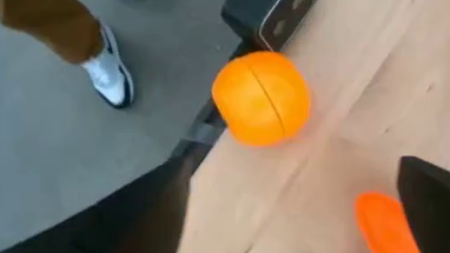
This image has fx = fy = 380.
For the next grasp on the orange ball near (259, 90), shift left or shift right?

I'm going with left.

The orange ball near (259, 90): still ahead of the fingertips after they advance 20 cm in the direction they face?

no

